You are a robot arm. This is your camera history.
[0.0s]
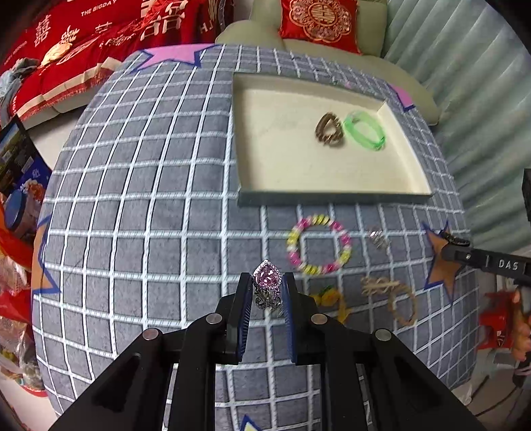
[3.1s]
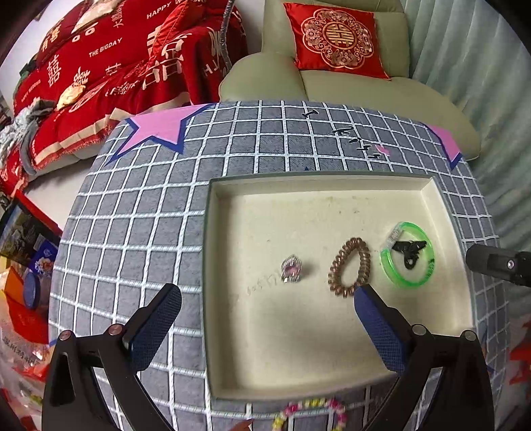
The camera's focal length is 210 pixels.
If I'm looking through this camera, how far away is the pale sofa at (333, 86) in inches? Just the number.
23.2
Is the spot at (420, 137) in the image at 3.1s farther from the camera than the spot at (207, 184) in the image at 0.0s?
yes
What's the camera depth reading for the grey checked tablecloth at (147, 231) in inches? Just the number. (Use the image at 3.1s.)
8.7
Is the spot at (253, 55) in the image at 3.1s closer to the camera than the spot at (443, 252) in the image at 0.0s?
no
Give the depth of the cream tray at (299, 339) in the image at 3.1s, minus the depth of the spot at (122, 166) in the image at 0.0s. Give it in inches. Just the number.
-1.7
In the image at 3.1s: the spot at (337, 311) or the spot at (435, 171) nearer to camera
spot at (337, 311)
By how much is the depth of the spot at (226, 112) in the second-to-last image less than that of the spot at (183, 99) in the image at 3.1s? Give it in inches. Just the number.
15.4
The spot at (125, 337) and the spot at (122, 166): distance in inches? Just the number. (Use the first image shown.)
7.6
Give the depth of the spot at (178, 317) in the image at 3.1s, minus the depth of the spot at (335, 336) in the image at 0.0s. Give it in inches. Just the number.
4.5
